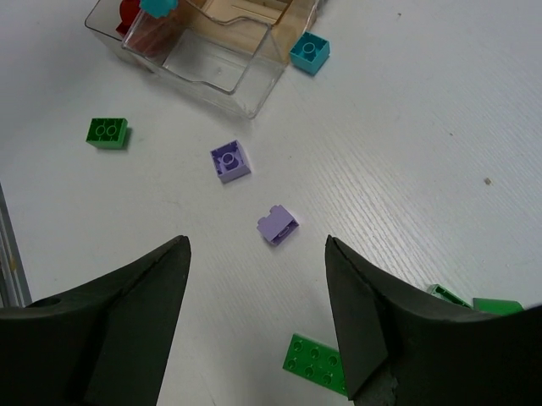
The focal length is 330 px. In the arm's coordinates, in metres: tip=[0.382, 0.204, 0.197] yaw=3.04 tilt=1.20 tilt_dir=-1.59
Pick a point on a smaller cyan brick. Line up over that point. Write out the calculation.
Smaller cyan brick: at (309, 52)
Going straight down, the gripper lands at: (304, 279)
Gap right in the picture ≈ 0.015 m
Gap up in the picture ≈ 0.237 m
Picture right, in the arm's axes = (cos(yaw), sin(yaw)) = (cos(3.04), sin(3.04)) = (-0.995, 0.101)
Picture up, in the arm's axes = (-sin(yaw), cos(yaw)) = (-0.101, -0.995)
Move = gap right * picture right + gap up * picture up = 0.015 * (-0.995, 0.101) + 0.237 * (-0.101, -0.995) = (-0.039, -0.234) m
Target = tip + move = (0.382, 0.204) + (-0.039, -0.234) = (0.343, -0.030) m
Distance to move = sqrt((-0.039)^2 + (-0.234)^2) = 0.237 m
Already lined up (within 0.02 m)? 0.237 >= 0.02, so no
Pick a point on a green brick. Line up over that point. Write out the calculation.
Green brick: at (313, 361)
Going straight down, the gripper lands at: (304, 279)
Gap right in the picture ≈ 0.007 m
Gap up in the picture ≈ -0.072 m
Picture right, in the arm's axes = (cos(yaw), sin(yaw)) = (cos(3.04), sin(3.04)) = (-0.995, 0.101)
Picture up, in the arm's axes = (-sin(yaw), cos(yaw)) = (-0.101, -0.995)
Move = gap right * picture right + gap up * picture up = 0.007 * (-0.995, 0.101) + (-0.072) * (-0.101, -0.995) = (0.000, 0.072) m
Target = tip + move = (0.382, 0.204) + (0.000, 0.072) = (0.382, 0.276) m
Distance to move = sqrt(0.000^2 + 0.072^2) = 0.072 m
Already lined up (within 0.02 m)? 0.072 >= 0.02, so no
